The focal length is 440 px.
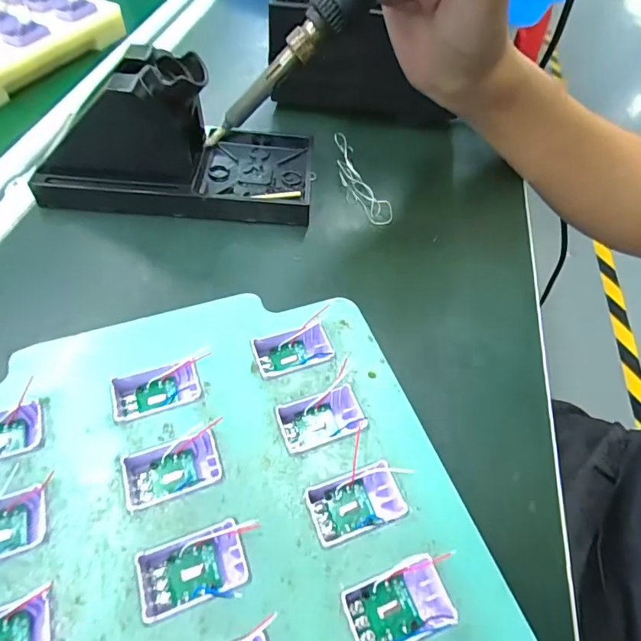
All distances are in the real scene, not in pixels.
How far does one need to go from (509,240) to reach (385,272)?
0.08m

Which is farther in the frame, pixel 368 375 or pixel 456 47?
pixel 456 47

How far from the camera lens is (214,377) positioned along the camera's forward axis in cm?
17.4

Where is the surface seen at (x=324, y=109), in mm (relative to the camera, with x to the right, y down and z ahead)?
(3, -160, 335)

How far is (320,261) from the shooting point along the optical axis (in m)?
0.26

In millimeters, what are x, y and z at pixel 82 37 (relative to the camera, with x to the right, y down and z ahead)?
(-201, -240, 376)

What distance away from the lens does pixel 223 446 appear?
15.9 centimetres

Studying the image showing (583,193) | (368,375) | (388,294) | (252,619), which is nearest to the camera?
(252,619)

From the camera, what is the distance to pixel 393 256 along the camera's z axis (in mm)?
267

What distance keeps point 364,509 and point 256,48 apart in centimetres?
40.0

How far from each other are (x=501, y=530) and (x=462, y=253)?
153 mm

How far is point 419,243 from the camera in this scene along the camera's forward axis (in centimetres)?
27.2

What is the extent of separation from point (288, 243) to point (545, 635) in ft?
0.70

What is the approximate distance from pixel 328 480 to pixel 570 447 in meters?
0.32

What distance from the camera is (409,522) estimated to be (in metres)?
0.15

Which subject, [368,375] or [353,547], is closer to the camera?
[353,547]

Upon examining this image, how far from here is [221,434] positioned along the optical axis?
16.1 centimetres

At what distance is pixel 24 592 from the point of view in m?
0.13

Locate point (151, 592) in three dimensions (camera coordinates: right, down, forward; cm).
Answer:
(-5.3, 8.4, 13.8)

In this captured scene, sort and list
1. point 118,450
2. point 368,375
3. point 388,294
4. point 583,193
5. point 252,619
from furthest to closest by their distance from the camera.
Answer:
point 583,193 → point 388,294 → point 368,375 → point 118,450 → point 252,619

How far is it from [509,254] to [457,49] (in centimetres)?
11.5

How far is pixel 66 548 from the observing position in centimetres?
13.6
